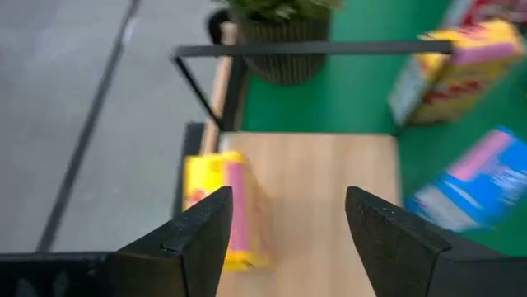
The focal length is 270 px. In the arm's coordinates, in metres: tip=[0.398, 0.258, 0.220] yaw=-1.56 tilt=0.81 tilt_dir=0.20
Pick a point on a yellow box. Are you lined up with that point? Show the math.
Yellow box: at (239, 206)
Going straight down, the gripper lands at: (310, 243)
Error right in the picture: about -0.036 m
Error up in the picture: about 0.008 m
Picture right, in the arm's axes = (cos(yaw), sin(yaw)) = (cos(-1.56), sin(-1.56)) = (0.011, -1.000)
Picture up, in the arm's axes = (-sin(yaw), cos(yaw)) = (1.000, 0.011)
Move = error right * picture right + error up * picture up = -0.036 * (0.011, -1.000) + 0.008 * (1.000, 0.011) = (0.008, 0.036) m
New position = tip + move = (0.398, 0.258) + (0.008, 0.036) = (0.406, 0.294) m
Length of the move = sqrt(0.008^2 + 0.036^2) = 0.037 m
Lined up (within 0.02 m)? 0.037 >= 0.02, so no
